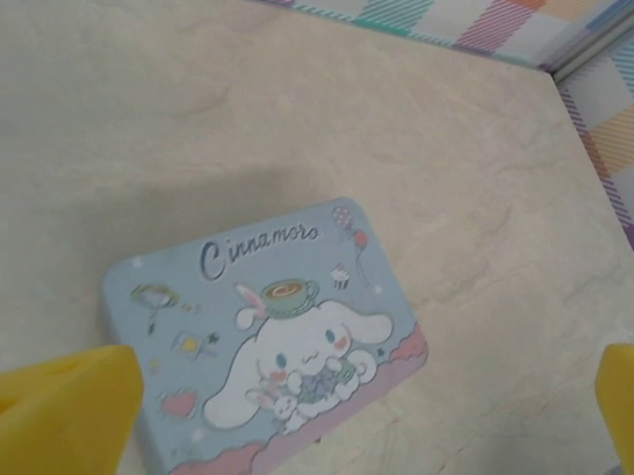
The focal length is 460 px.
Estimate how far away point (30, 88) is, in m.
0.323
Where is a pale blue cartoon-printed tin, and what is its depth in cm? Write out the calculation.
Position in the image: (267, 329)
Opposite edges: (237, 229), (299, 449)
Size in the image = sqrt((299 - 237)**2 + (449 - 229)**2) = 229 px
Real size ~ 12.7 cm
Depth = focal length * real size / size in the image = 460 * 12.7 / 229 = 25.5 cm
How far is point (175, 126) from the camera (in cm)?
37.0
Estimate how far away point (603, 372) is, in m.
0.093
